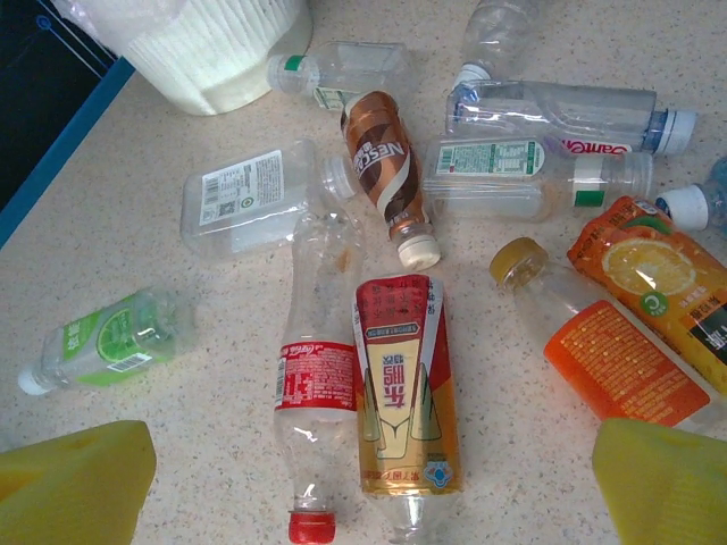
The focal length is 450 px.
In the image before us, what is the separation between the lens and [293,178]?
39.5cm

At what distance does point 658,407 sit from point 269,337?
0.288 meters

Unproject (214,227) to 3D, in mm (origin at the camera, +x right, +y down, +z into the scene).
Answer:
(-135, -44, 397)

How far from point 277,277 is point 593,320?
26.8 centimetres

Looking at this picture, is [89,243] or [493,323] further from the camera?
[89,243]

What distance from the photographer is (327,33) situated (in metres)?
0.550

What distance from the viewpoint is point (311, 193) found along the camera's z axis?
38.8 centimetres

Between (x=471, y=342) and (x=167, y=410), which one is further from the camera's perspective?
(x=167, y=410)

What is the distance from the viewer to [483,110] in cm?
37.1

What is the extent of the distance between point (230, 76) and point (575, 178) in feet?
1.262

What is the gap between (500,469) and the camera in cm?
29.6

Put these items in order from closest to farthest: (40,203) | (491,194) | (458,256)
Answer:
1. (491,194)
2. (458,256)
3. (40,203)

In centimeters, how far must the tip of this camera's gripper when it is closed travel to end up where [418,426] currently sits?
18.1

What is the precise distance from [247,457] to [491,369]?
20.3 cm

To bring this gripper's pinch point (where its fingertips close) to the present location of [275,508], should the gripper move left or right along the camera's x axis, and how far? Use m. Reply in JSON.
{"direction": "left", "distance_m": 0.068}

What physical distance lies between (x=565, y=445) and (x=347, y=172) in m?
0.272

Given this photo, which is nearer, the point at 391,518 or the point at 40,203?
the point at 391,518

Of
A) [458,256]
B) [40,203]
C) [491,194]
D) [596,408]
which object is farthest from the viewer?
[40,203]

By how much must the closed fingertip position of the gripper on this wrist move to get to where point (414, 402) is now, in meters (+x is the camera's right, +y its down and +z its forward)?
(0.028, 0.041, 0.176)

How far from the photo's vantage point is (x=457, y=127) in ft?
1.236

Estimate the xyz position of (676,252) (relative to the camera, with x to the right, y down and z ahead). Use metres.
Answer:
(0.185, -0.015, 0.262)

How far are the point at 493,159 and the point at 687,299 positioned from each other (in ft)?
0.510

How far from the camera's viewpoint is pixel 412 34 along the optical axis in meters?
0.502

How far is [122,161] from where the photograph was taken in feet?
1.867

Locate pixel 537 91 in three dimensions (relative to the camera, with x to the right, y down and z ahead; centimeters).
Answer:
(14.0, -15.0, 35.7)

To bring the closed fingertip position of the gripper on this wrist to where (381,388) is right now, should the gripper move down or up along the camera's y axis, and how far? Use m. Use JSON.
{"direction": "down", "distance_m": 0.035}

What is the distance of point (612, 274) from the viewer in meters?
0.280
